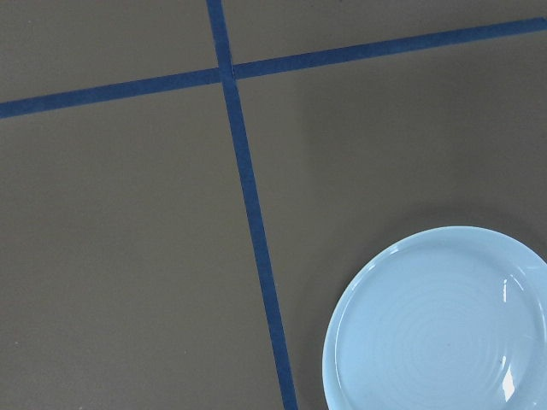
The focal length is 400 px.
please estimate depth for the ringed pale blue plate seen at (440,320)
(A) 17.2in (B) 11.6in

(B) 11.6in

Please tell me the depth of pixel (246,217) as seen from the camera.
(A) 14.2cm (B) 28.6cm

(B) 28.6cm

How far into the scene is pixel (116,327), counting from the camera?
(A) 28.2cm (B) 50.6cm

(A) 28.2cm

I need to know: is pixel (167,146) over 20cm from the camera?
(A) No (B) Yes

(B) Yes

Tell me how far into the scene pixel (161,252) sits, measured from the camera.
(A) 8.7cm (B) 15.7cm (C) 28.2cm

(C) 28.2cm

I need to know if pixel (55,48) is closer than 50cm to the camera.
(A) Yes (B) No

(A) Yes

